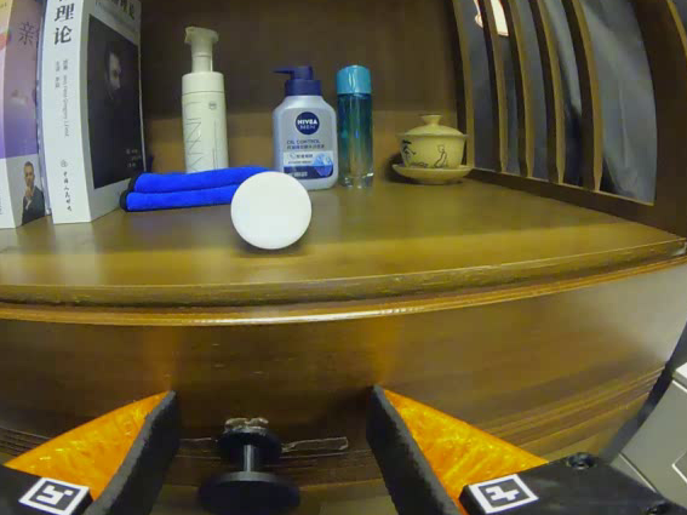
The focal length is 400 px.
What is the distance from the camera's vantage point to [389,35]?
438mm

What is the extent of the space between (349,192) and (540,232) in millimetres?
200

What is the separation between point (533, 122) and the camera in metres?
0.344

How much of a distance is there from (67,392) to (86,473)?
0.223 ft

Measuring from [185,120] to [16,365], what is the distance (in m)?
0.298

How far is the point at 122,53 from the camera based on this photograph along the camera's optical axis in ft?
0.965

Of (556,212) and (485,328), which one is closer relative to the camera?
(485,328)

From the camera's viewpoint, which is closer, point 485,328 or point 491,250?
point 485,328

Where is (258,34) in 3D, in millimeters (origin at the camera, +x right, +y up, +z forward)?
(-93, 314, 407)

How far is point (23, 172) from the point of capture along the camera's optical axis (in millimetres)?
237

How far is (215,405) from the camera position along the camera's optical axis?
5.31 inches

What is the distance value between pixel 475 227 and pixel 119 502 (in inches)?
8.61

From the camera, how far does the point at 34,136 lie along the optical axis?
24.6 centimetres

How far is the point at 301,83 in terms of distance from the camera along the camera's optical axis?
0.337 m

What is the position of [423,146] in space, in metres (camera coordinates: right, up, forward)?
(0.086, 0.130, 0.391)

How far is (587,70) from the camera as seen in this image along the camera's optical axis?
0.781 ft

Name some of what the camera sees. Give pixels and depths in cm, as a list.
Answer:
- saucer [433, 176]: 39.8 cm
